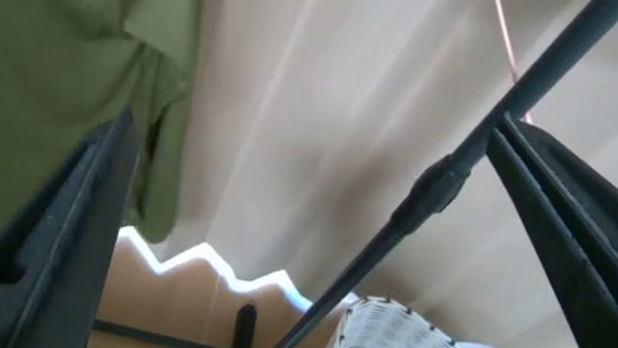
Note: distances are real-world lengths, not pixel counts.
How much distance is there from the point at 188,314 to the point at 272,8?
705 mm

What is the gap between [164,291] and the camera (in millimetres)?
1041

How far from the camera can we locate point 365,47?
2.135 ft

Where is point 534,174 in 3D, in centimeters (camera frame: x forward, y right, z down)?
(13.3, 6.0, 0.0)

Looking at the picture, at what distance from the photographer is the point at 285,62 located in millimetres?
673

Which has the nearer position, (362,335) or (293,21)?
(293,21)

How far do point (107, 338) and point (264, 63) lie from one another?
65.5cm

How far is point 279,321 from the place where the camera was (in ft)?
3.636

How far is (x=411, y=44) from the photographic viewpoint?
641mm

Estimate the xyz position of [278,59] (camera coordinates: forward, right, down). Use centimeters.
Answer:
(67.0, -4.4, -16.0)

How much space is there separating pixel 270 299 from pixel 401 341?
37.6 centimetres

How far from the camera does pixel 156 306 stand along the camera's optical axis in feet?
3.350

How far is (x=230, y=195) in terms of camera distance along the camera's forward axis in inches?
37.69

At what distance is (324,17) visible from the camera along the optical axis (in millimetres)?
613

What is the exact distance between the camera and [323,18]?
2.011 feet

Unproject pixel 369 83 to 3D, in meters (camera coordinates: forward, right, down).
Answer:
(0.700, 0.086, -0.131)

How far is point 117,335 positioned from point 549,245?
3.277 feet

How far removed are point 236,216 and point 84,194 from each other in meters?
0.903

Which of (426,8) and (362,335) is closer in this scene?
(426,8)

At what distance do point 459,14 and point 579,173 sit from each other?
0.524 meters
